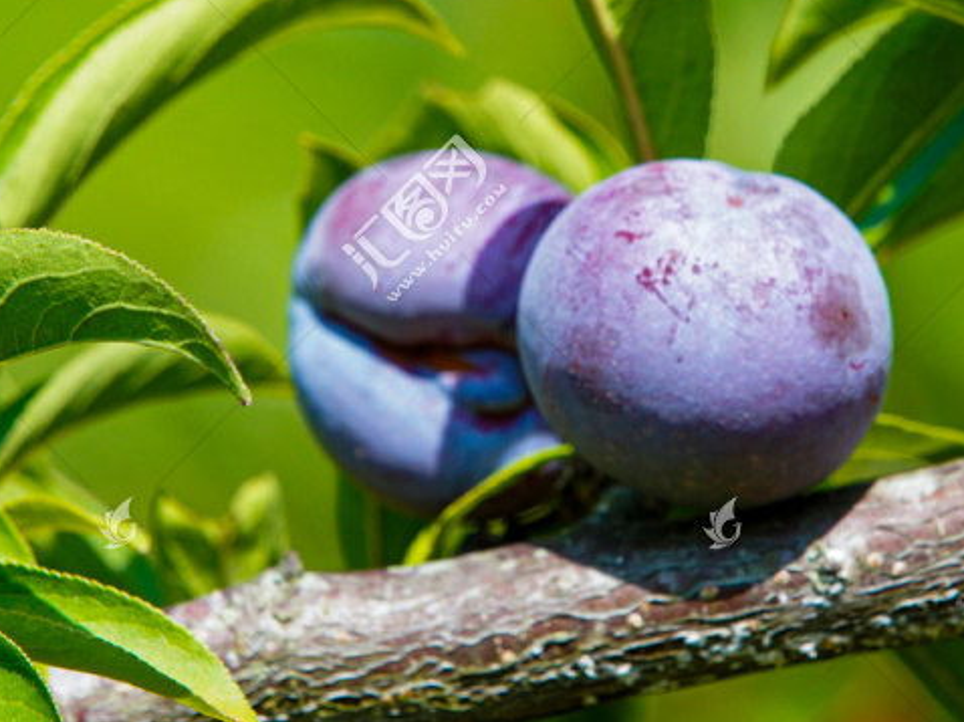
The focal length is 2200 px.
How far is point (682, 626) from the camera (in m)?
0.264
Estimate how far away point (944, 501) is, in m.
0.263
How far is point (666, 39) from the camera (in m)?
0.289
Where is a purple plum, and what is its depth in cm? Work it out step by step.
Pixel: (704, 333)
Edge pixels: (527, 277), (882, 386)
Size in pixels = √((882 - 527)² + (386 - 277)²) = 371 px
Actual size ≈ 4.4 cm
Depth = focal length · actual size / size in pixels = 2200 · 4.4 / 371 = 26.1 cm
